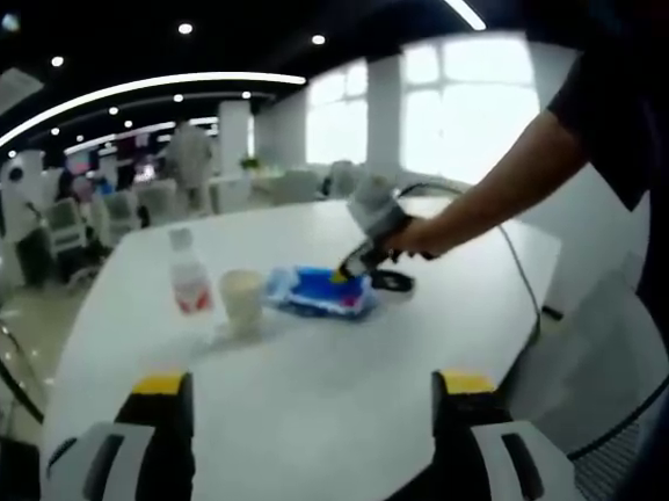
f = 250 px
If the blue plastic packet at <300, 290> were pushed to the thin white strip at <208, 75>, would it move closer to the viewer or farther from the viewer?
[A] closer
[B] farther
B
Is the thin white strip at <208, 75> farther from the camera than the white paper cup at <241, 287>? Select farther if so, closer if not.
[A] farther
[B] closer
A
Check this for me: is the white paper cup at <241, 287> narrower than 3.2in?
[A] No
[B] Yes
B
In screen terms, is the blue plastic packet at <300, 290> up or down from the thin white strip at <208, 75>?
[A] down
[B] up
A
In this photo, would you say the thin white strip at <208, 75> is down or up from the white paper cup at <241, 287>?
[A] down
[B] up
B
